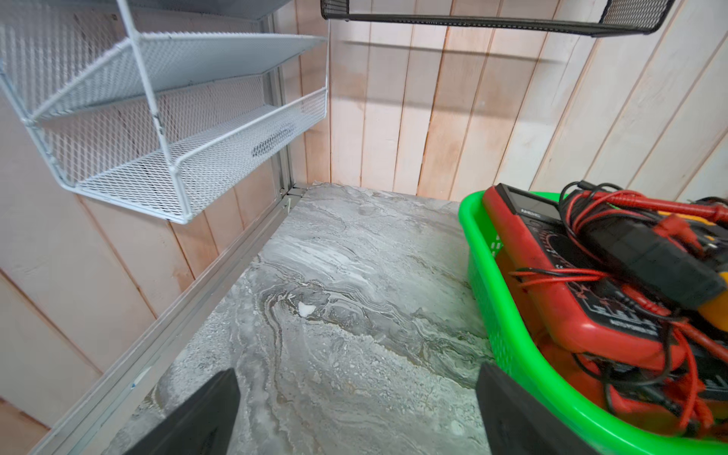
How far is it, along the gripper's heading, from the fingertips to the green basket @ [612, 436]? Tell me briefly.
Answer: Roughly 0.008 meters.
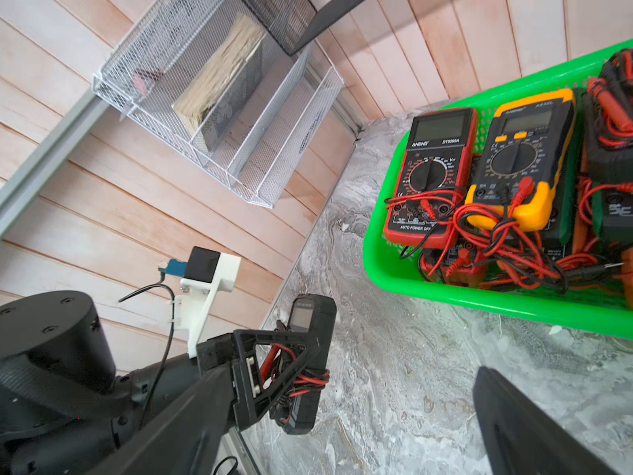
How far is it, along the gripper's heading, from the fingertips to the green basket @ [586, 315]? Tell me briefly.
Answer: Roughly 0.081 meters.
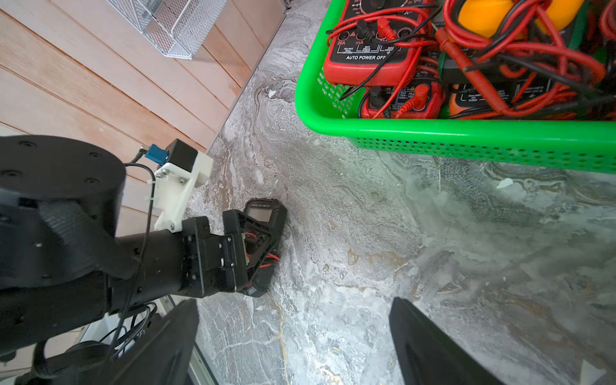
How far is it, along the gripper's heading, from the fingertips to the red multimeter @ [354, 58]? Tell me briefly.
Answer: Roughly 0.178 meters.
